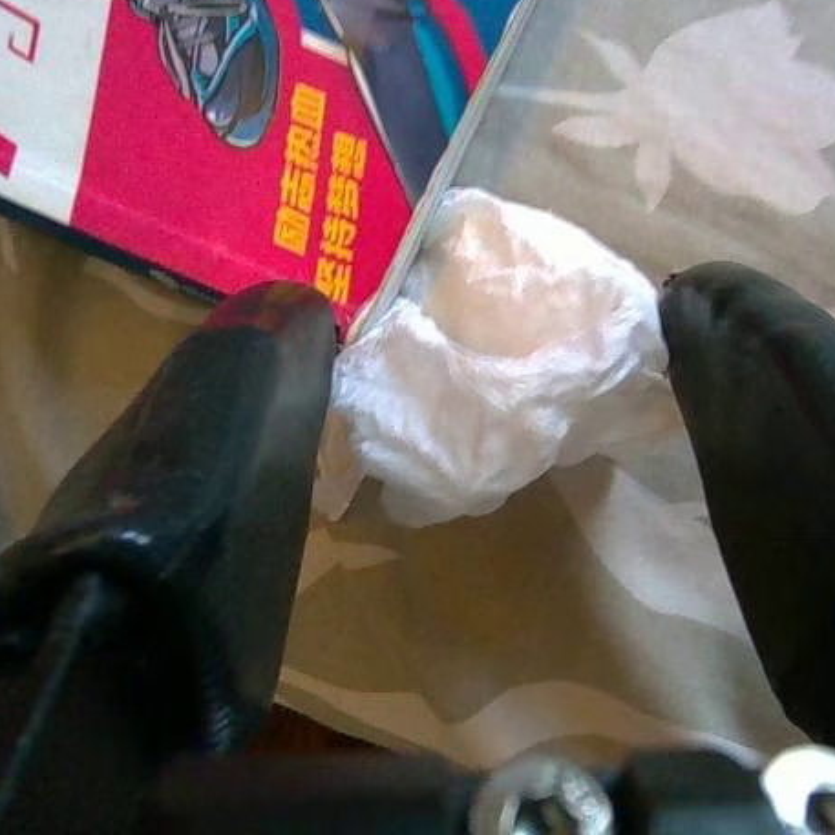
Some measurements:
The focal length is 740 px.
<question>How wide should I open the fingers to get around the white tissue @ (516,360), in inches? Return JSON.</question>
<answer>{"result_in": 1.8}</answer>
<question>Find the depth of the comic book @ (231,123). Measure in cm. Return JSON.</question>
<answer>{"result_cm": 11.4}</answer>
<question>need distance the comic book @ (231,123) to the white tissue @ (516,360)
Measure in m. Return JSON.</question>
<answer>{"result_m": 0.060}</answer>
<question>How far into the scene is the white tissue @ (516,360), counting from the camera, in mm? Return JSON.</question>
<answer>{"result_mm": 99}</answer>
